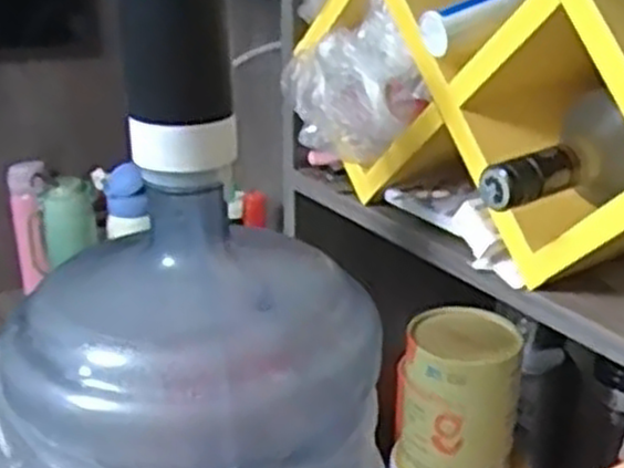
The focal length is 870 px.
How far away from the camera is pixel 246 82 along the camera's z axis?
1.19 meters

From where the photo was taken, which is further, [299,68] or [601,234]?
[299,68]

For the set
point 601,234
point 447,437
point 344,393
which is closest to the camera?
point 601,234

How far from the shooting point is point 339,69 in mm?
681

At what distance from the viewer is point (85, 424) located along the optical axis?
0.50 m

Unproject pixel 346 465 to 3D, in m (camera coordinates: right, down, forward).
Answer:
(0.023, 0.153, 0.570)

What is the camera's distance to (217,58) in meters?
0.50

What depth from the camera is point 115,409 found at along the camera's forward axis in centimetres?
50.4

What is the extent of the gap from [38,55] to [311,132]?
73.1cm

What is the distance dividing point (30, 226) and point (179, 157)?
88.6cm

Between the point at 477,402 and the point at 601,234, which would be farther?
the point at 477,402

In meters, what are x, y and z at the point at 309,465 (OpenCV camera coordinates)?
(-0.002, 0.146, 0.545)

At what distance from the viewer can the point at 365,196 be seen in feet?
2.33

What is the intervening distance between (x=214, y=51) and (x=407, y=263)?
517 millimetres

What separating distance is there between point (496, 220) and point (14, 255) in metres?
0.98

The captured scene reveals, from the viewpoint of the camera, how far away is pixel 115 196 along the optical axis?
53.53 inches

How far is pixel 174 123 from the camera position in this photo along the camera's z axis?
0.52m

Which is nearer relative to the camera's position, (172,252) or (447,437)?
(172,252)

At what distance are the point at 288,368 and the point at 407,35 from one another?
0.814ft

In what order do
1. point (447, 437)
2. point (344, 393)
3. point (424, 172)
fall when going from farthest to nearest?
1. point (447, 437)
2. point (424, 172)
3. point (344, 393)

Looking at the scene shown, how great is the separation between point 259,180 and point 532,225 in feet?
2.83

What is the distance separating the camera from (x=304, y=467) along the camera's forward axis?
0.54 m

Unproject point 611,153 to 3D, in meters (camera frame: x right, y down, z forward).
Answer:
(0.193, -0.052, 0.554)
